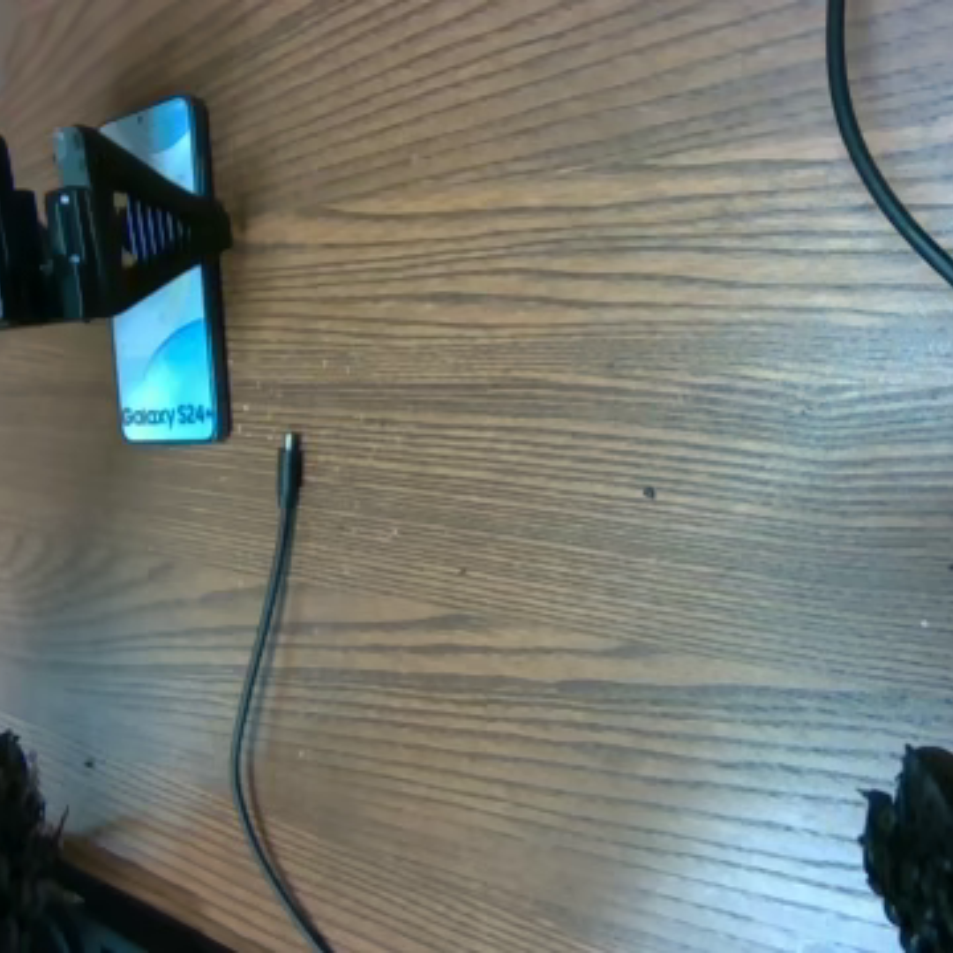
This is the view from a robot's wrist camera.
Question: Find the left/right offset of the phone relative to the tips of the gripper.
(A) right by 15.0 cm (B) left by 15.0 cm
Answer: (B) left by 15.0 cm

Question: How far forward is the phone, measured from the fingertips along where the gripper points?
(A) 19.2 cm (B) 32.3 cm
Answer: (B) 32.3 cm

